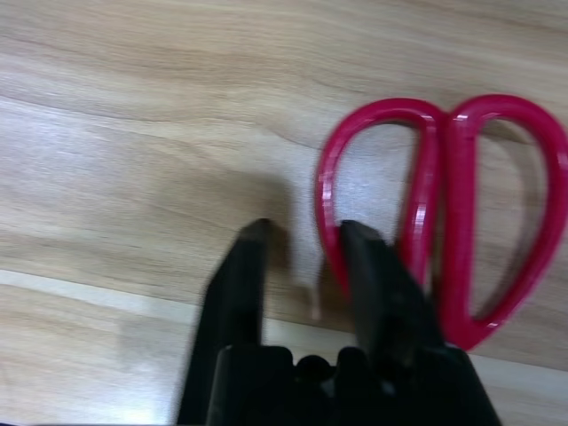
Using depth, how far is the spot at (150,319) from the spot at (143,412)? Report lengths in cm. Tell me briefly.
Roughly 3.2cm in a straight line.
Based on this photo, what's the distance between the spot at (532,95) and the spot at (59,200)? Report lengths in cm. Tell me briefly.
That's roughly 16.9cm.
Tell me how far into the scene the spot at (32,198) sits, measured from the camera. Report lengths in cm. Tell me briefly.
I'd estimate 12.0cm.
